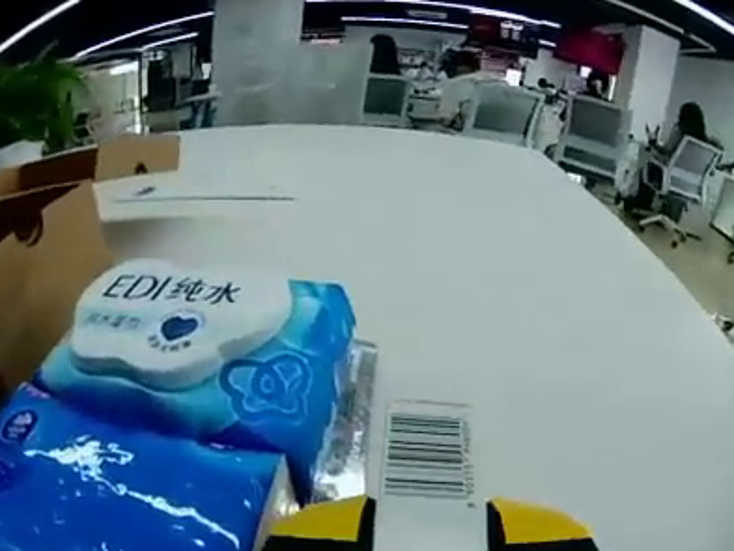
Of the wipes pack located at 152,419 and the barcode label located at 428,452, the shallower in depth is the wipes pack.
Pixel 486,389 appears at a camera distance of two hundred eight millimetres.
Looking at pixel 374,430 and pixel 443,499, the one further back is pixel 374,430.
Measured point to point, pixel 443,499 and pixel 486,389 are seventy-seven millimetres apart.
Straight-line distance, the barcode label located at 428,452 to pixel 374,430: twenty-nine millimetres.
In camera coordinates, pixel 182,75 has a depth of four thousand eight hundred forty-eight millimetres.
